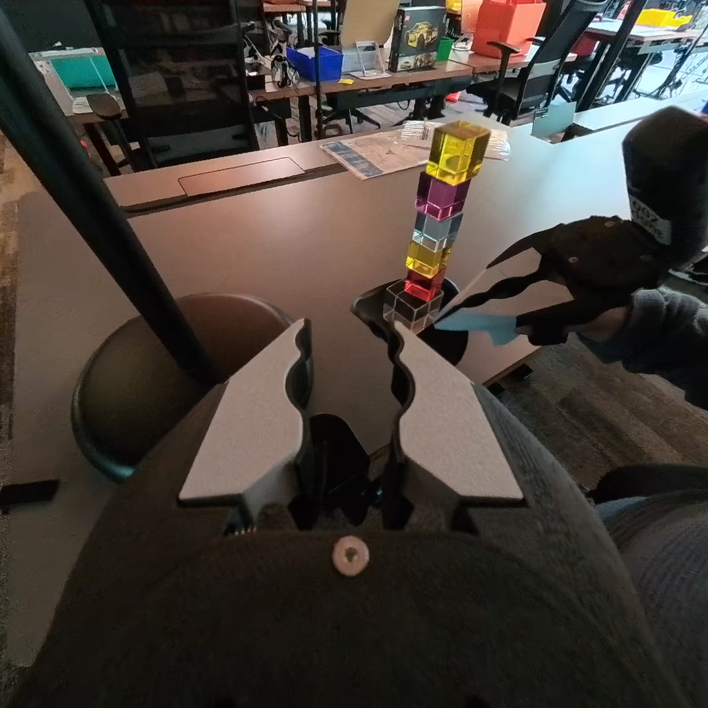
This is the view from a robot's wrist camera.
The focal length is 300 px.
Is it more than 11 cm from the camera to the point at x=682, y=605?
yes
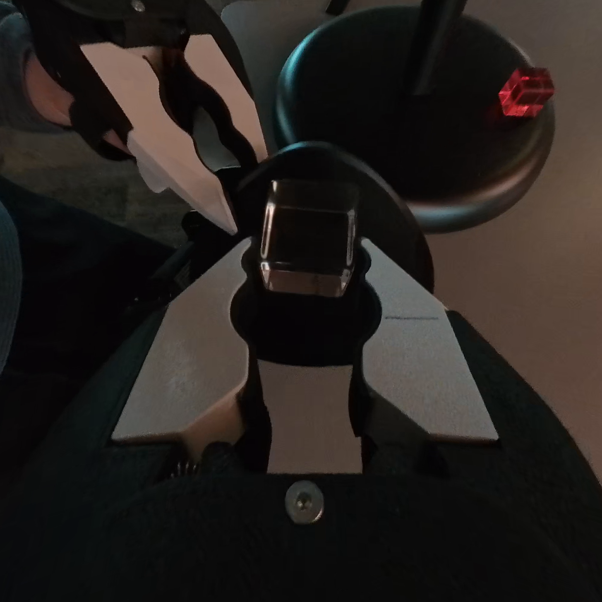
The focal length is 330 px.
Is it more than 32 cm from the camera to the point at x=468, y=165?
no
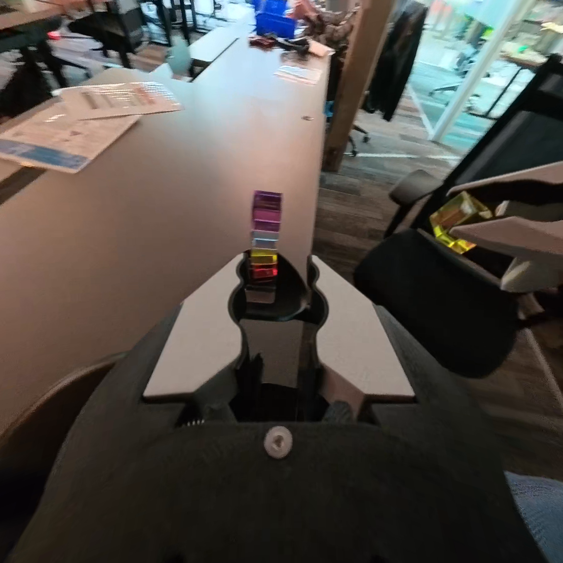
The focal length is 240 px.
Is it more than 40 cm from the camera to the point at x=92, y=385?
no
